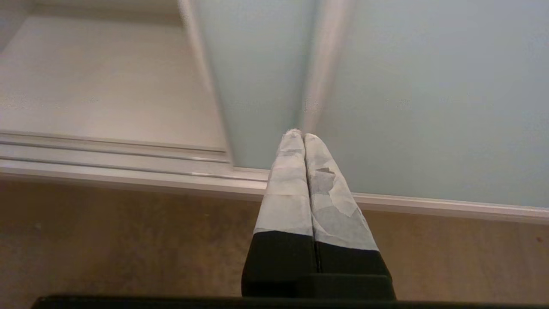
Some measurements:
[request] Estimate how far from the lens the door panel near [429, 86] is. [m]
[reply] 0.337 metres
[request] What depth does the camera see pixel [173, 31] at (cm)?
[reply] 83.9 centimetres
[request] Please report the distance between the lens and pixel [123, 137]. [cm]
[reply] 68.9 centimetres
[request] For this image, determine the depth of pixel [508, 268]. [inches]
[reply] 26.0 inches
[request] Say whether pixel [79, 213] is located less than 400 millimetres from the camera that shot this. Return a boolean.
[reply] false
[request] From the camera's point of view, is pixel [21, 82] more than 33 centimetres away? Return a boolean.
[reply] true
